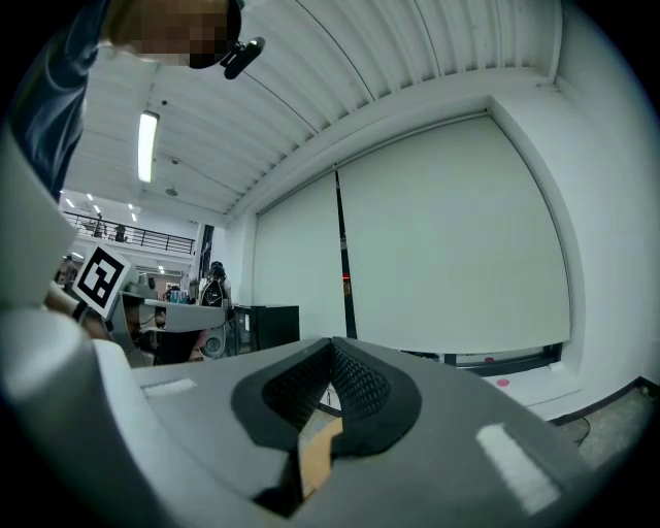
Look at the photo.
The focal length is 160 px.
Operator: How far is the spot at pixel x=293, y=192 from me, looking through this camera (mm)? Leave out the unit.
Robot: 1996
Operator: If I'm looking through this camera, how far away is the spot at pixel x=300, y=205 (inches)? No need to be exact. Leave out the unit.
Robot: 74
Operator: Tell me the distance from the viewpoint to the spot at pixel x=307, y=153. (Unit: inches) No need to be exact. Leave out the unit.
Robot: 62
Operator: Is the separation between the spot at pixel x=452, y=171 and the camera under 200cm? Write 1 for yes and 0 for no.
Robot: 1
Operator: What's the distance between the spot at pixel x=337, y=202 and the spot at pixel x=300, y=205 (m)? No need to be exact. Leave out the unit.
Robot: 0.58
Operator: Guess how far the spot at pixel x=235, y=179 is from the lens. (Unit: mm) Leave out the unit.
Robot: 2071
